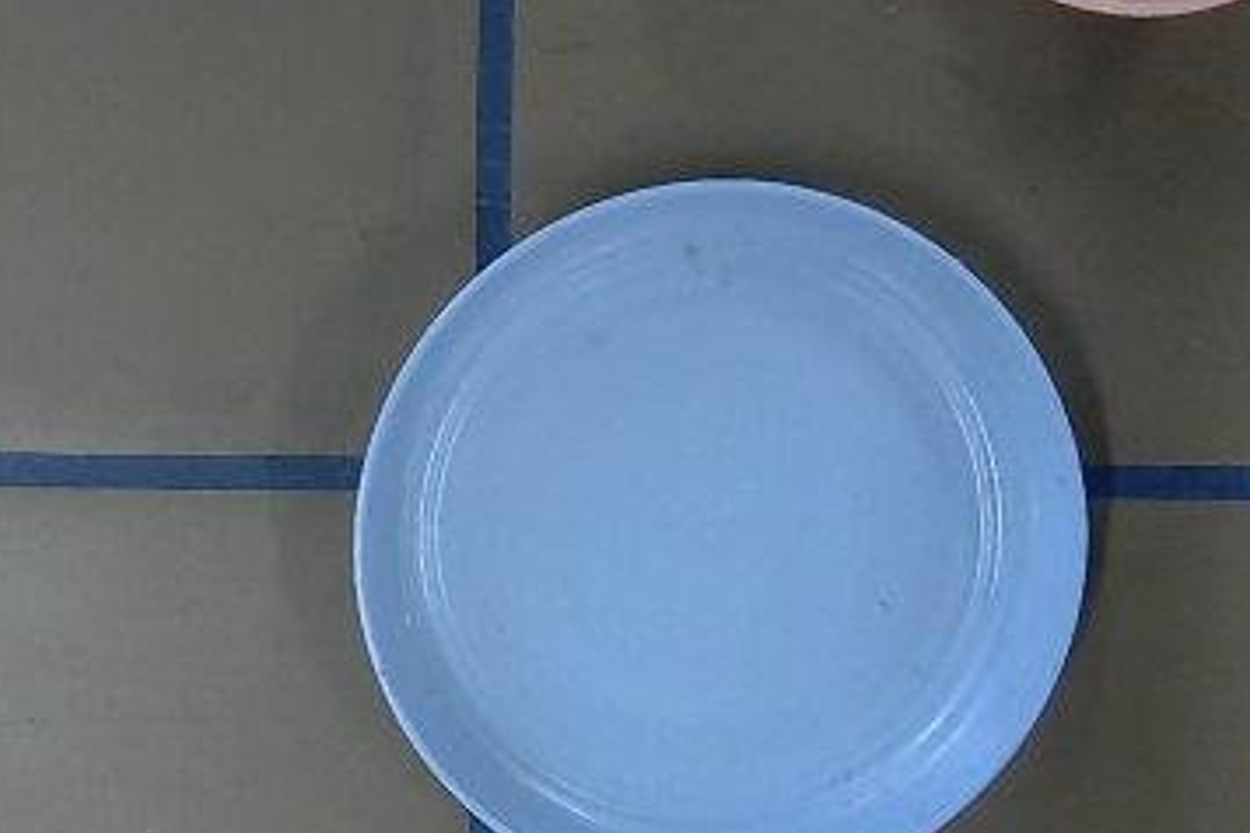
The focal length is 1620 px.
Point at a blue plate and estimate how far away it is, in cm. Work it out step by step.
Position in the image: (726, 505)
Edges: (358, 542), (1083, 542)
Size in pixels = 1083 - 358 = 725 px
Physical size: about 20.1 cm
Distance from the camera = focal length * physical size / size in pixels = 1620 * 20.1 / 725 = 44.9 cm
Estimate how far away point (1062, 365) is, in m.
0.465
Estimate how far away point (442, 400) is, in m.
0.449
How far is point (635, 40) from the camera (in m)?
0.454
